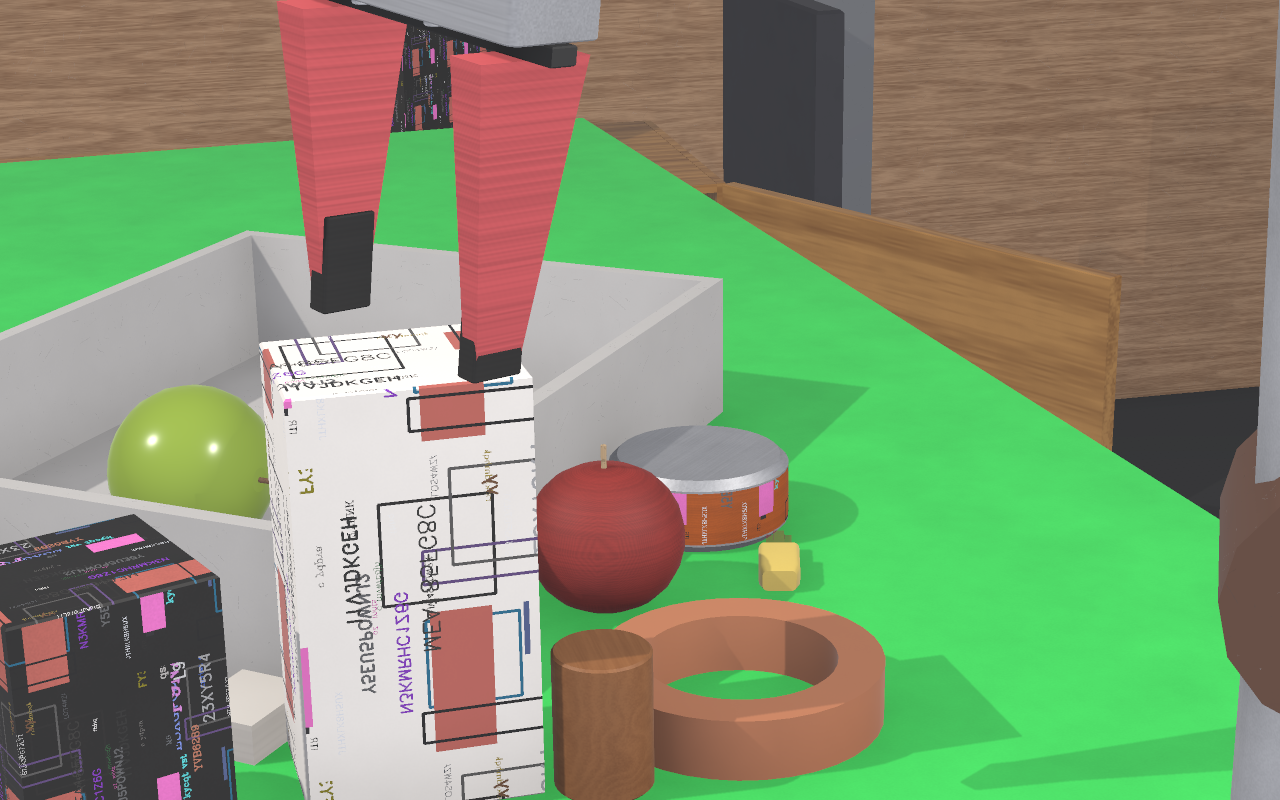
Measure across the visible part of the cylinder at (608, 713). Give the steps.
Actual size ≈ 3.6 cm
Opposite edges: (552, 715), (653, 713)
Size in pixels = sqrt((653 - 552)^2 + (715 - 713)^2) = 101 px
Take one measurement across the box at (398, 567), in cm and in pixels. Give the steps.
Actual size ≈ 9.6 cm
Opposite edges: (276, 576), (537, 557)
Size in pixels = sqrt((537 - 276)^2 + (576 - 557)^2) = 262 px
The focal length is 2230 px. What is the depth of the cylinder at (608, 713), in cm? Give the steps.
Depth = focal length * actual size / size in pixels = 2230 * 3.6 / 101 = 79.5 cm
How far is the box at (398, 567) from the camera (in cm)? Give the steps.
Depth = focal length * actual size / size in pixels = 2230 * 9.6 / 262 = 81.7 cm
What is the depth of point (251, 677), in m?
0.868
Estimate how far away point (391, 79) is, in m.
0.696
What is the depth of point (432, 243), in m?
1.573
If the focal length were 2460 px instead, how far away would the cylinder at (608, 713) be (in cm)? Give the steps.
Depth = focal length * actual size / size in pixels = 2460 * 3.6 / 101 = 87.7 cm
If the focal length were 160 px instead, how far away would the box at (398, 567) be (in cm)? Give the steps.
Depth = focal length * actual size / size in pixels = 160 * 9.6 / 262 = 5.9 cm
